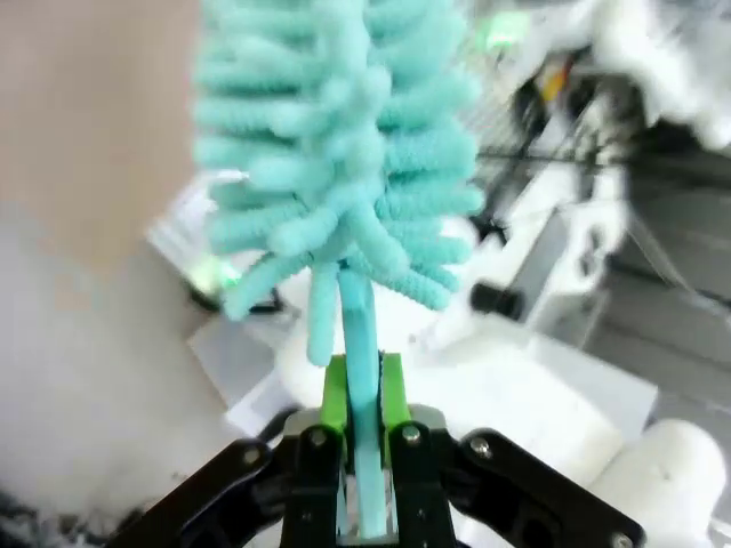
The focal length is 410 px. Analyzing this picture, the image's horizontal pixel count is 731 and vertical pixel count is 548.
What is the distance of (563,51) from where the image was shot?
0.842 m

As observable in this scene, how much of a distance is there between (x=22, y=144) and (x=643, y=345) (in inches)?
116.17

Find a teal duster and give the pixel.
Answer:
(343,171)

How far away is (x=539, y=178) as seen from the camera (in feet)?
3.200

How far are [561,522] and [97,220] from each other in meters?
0.500

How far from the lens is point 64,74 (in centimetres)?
33.4

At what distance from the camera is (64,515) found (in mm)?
1174

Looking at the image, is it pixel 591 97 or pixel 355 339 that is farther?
pixel 591 97

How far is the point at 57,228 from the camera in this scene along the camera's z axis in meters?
0.378

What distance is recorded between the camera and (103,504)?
128.1 centimetres

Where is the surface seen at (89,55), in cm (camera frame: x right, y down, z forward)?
(-31.3, -25.5, 34.5)

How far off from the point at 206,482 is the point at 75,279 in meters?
1.349

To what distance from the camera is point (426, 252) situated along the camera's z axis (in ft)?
0.384

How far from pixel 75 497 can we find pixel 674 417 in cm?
303.2

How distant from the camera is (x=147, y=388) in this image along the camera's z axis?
4.311 ft

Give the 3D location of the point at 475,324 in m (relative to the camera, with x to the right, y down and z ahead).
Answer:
(0.256, 0.104, 0.945)

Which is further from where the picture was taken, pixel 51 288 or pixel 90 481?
pixel 90 481

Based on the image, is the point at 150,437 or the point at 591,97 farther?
the point at 150,437
